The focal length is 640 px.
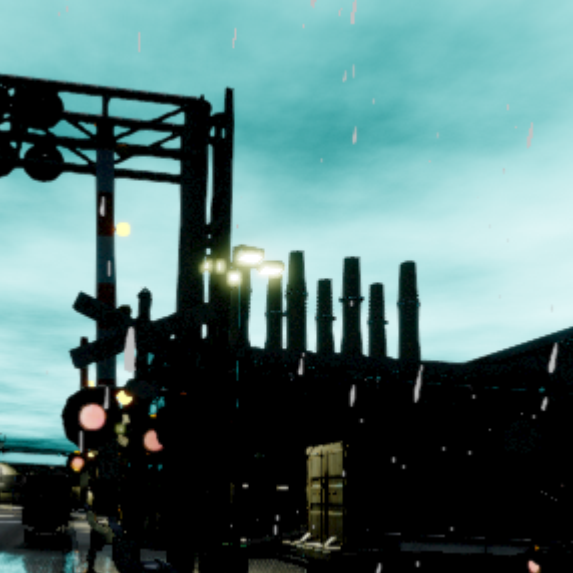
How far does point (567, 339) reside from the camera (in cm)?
5062

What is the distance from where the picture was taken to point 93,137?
1003 cm

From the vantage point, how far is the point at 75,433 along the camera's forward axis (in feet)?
23.8

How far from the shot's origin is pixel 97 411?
7411mm

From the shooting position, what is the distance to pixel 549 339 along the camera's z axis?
5191 centimetres

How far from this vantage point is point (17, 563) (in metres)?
21.7

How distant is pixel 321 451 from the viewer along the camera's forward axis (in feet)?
57.9

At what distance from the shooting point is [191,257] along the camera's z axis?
33.3 ft

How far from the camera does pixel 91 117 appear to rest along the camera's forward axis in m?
10.9

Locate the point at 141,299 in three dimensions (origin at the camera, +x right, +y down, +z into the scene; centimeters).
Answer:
(-193, 19, 826)
